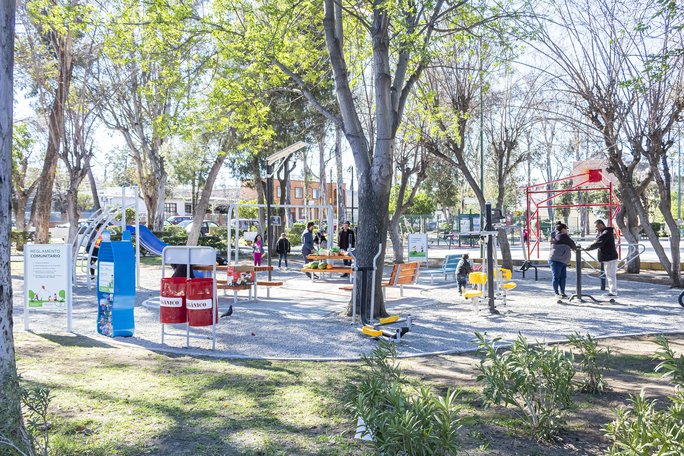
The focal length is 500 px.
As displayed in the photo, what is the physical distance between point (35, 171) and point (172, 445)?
4011cm

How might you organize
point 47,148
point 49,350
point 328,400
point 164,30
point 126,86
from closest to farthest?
1. point 328,400
2. point 49,350
3. point 164,30
4. point 47,148
5. point 126,86

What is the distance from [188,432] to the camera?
12.5ft

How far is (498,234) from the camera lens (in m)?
13.6

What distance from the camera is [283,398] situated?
182 inches

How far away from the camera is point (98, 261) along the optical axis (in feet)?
24.5

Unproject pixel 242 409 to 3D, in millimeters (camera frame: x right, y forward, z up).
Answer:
(-862, 4301, -1576)

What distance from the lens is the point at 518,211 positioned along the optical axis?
1870 inches

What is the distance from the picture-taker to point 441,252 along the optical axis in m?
29.5

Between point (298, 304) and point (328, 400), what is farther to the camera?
point (298, 304)

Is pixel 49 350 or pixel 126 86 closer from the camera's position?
pixel 49 350

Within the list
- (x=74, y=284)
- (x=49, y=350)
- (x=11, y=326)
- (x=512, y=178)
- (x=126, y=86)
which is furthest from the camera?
(x=512, y=178)

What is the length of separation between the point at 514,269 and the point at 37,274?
1539 centimetres

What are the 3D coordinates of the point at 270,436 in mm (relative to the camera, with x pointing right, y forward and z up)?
(-544, 3750, -1578)

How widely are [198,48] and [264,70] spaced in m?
7.51

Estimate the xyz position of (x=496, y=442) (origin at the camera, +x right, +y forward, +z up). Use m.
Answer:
(1.14, 3.65, -1.58)

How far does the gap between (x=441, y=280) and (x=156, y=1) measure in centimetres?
1059

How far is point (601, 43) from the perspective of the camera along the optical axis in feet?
41.3

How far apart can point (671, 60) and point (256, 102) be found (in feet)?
29.7

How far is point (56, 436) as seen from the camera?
3.62m

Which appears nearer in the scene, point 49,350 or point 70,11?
point 49,350

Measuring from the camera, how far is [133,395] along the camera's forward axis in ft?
15.3

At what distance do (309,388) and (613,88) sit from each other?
1170cm
